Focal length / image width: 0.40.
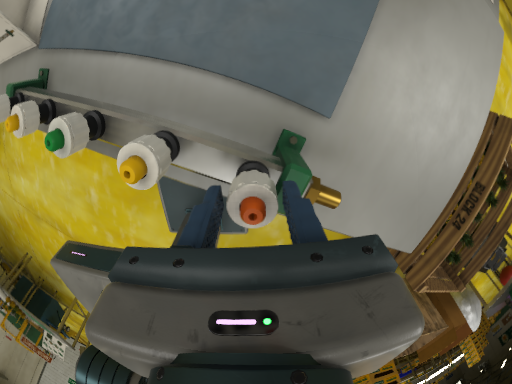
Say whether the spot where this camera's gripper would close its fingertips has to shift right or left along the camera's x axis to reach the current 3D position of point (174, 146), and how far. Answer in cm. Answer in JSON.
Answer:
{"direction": "left", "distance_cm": 7.0}

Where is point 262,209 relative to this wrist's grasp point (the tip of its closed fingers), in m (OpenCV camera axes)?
(0.007, 0.010, -0.029)

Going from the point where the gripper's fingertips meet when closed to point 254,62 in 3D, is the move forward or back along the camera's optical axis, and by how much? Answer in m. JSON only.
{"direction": "forward", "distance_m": 0.036}

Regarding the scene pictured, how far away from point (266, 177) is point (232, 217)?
0.128ft

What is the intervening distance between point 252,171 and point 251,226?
1.64 inches

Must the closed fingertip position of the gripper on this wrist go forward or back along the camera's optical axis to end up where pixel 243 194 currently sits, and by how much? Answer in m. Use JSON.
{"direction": "back", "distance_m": 0.023}

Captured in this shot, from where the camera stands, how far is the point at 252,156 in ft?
0.624

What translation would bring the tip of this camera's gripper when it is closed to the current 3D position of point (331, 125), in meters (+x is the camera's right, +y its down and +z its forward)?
(0.099, -0.086, 0.077)

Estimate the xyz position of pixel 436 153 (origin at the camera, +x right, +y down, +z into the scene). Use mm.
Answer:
(307, -66, 253)

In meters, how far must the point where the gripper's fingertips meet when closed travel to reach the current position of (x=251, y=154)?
0.047

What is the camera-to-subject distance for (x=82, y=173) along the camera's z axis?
1129 millimetres

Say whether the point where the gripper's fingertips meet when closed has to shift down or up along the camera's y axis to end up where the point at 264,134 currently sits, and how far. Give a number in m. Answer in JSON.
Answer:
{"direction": "up", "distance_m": 0.072}

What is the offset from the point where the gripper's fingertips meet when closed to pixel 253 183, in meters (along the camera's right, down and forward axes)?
(0.001, -0.007, -0.025)

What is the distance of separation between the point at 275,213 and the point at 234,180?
40 millimetres

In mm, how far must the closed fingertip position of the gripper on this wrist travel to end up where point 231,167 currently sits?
42

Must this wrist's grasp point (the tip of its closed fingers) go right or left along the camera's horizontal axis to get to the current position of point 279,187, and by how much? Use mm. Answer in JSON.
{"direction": "right", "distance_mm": 25}

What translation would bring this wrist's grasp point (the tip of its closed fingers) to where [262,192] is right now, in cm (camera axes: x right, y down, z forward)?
(0.7, -0.1, -2.4)

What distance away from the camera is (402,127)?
0.779ft

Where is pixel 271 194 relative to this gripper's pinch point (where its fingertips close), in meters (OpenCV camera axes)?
(0.013, 0.000, -0.023)

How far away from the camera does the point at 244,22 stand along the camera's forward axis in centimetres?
17.6
